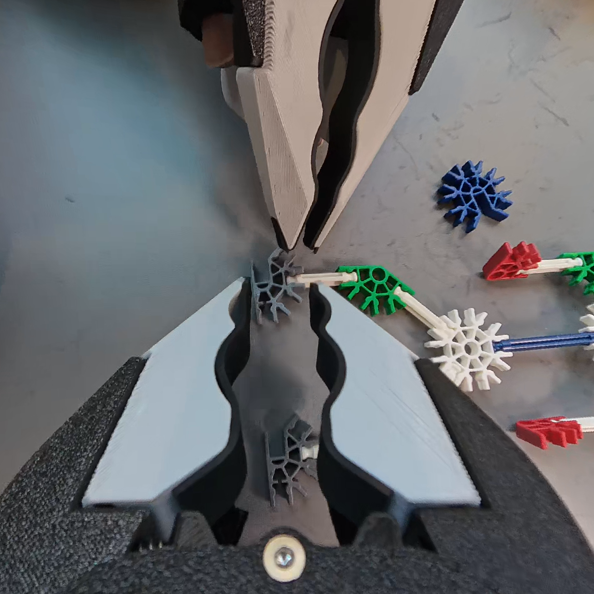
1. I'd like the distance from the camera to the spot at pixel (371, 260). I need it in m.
0.183 m
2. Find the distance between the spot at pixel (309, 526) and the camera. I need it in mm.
147 mm
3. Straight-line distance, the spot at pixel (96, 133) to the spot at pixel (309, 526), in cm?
20.2 cm
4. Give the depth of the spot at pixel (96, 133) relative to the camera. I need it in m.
0.176 m
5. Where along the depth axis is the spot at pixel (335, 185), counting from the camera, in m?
0.143 m
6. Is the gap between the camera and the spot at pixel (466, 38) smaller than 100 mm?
nope
